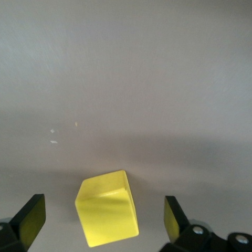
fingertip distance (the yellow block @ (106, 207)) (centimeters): 1.9
